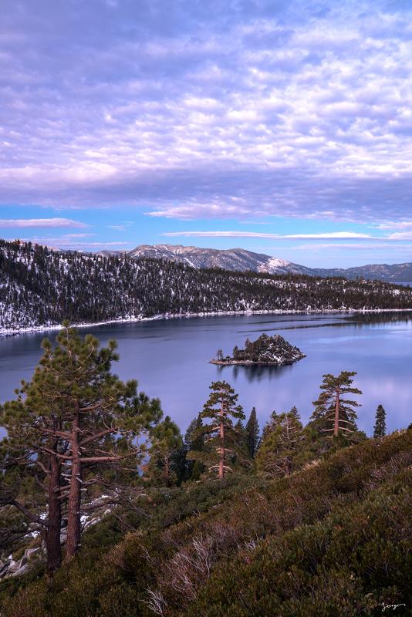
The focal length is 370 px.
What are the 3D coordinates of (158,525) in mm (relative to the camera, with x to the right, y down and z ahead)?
(-1648, 7544, 12805)

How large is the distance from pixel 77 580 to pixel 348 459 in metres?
7.52

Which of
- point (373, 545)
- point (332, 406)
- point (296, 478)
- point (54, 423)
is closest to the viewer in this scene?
point (373, 545)

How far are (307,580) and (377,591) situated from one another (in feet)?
2.71

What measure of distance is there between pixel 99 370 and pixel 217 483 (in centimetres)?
847

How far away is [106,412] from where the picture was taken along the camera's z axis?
44.5 feet

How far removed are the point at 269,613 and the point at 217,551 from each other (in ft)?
8.60

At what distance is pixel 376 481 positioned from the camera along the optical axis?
8367 mm

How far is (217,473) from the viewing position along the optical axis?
29.5 m

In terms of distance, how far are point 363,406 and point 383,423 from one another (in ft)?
60.8

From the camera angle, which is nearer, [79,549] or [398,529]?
[398,529]

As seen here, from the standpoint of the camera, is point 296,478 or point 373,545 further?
point 296,478

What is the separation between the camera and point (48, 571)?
11539mm

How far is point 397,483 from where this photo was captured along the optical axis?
285 inches

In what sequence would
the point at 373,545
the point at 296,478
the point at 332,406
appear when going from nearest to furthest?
the point at 373,545, the point at 296,478, the point at 332,406

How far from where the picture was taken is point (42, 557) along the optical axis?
1505 cm

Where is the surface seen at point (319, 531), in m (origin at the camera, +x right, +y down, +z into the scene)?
(1.75, 3.43, 5.68)

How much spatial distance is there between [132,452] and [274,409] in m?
61.0

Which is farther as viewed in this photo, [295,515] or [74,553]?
[74,553]

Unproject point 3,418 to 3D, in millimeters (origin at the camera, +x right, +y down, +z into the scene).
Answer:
(-6858, 3723, 12484)

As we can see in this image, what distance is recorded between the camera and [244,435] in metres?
32.6

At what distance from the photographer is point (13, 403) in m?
12.6

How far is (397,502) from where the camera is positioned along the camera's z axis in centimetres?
598
